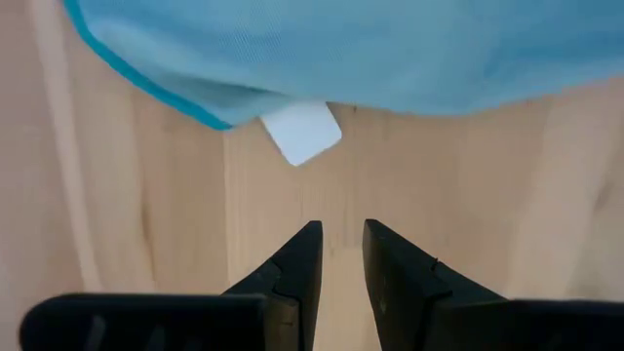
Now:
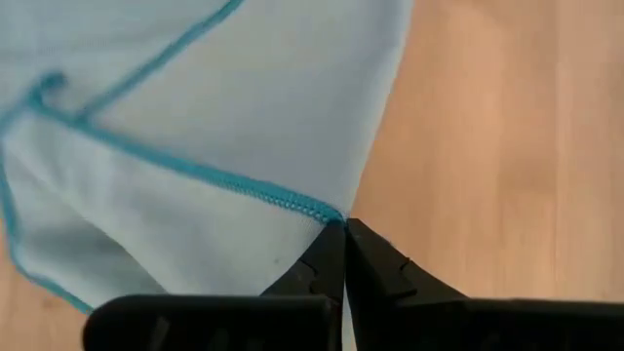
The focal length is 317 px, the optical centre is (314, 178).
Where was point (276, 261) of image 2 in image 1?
[383, 81]
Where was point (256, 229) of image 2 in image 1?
[361, 45]
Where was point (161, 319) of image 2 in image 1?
on the gripper
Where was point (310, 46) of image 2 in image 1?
out of view
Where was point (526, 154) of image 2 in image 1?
out of view
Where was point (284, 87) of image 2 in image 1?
out of view
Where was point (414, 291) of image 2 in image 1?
on the gripper
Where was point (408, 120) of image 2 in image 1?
out of view
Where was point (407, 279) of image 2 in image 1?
on the gripper
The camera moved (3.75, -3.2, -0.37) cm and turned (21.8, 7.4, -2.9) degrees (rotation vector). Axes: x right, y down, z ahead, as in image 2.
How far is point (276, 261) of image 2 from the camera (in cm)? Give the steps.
Same point in image 1: (383, 81)
Lens distortion: small
With the camera's turn undone = (383, 81) rotated by (-21.8, -7.4, 2.9) degrees = (340, 208)
Parallax in x = 340 - 276 = 64 px
Pixels from centre = 340 - 314 = 26 px
Depth = (focal length * move right - pixels from centre * move ahead) / parallax = (317 * 3.75 - 26 * (-0.37)) / 64 = (1188.75 - (-9.62)) / 64 = 1198.37 / 64 = 18.7 cm
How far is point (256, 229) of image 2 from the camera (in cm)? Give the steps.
Same point in image 1: (361, 45)
Lens distortion: small
With the camera's turn undone = (361, 45) rotated by (-21.8, -7.4, 2.9) degrees = (320, 175)
Parallax in x = 320 - 256 = 64 px
Pixels from centre = 320 - 314 = 6 px
Depth = (focal length * move right - pixels from centre * move ahead) / parallax = (317 * 3.75 - 6 * (-0.37)) / 64 = (1188.75 - (-2.22)) / 64 = 1190.97 / 64 = 18.6 cm
